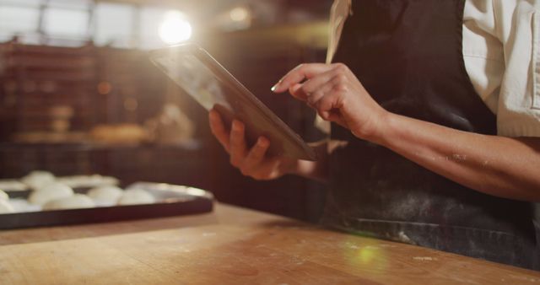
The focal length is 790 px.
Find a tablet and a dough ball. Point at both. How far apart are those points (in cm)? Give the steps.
Tablet: at (228, 99), depth ≈ 105.0 cm
Dough ball: at (69, 202), depth ≈ 123.7 cm
Offset in the image plane ≈ 29.8 cm
Depth offset = 123.7 − 105.0 = 18.7 cm
Total distance = √(offset in the image plane² + depth offset²) = √(29.8² + 18.7²) = 35.2 cm
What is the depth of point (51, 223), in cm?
116.1
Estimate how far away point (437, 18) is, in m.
1.068
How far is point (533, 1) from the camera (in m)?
0.966
